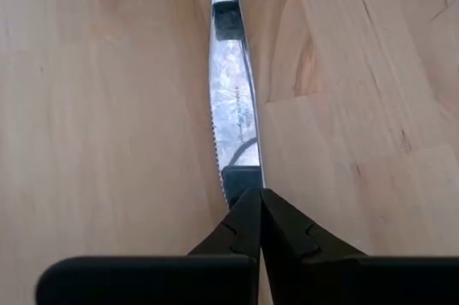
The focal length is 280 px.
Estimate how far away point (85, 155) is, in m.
0.108
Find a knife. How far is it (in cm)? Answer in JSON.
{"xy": [233, 105], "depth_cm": 10.8}
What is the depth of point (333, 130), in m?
0.112
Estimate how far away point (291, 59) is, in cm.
11.7
